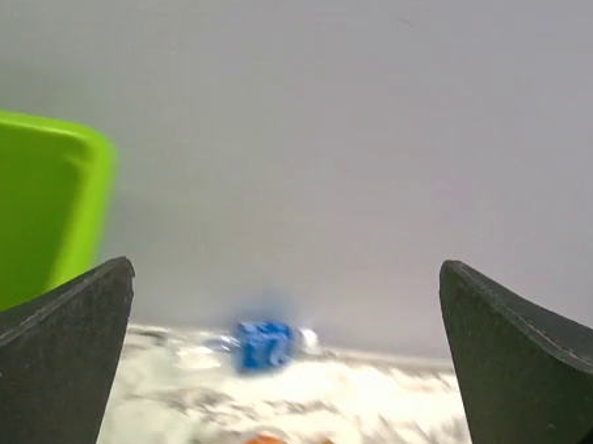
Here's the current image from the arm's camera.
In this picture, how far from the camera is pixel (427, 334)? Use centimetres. 78.0 cm
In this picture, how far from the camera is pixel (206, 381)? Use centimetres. 69.8 cm
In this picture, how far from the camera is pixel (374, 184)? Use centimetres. 59.2 cm
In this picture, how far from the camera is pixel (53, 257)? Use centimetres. 47.8 cm
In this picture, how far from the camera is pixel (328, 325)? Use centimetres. 75.7 cm
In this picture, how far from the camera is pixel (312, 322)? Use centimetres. 75.1 cm
